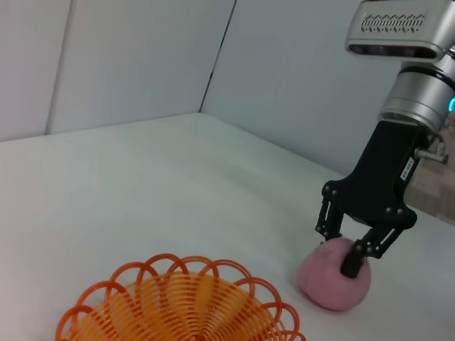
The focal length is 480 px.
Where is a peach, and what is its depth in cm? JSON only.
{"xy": [327, 284], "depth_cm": 40.8}
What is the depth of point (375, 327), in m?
0.419
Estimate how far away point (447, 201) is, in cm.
257.7
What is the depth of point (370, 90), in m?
0.767
